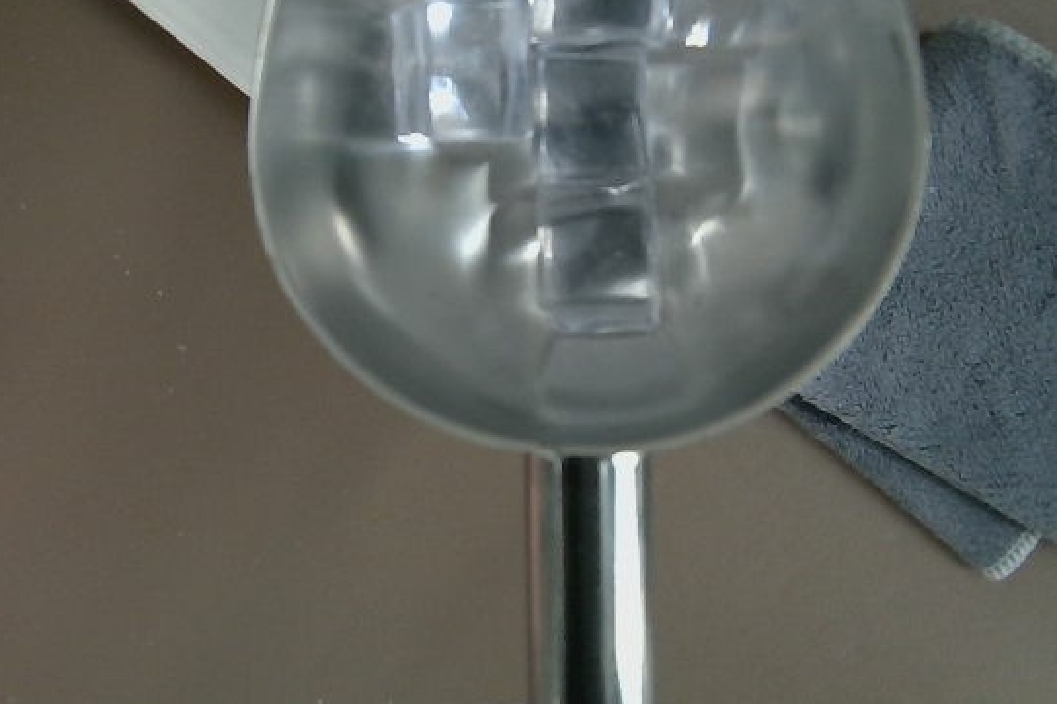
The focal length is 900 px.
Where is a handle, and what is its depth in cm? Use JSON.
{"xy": [591, 689], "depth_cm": 9.4}
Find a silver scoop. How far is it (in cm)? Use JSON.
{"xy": [414, 252], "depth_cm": 12.8}
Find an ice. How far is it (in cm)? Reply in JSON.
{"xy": [461, 47], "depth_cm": 13.0}
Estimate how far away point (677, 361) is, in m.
0.13
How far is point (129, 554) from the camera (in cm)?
29.6
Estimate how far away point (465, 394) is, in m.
0.12
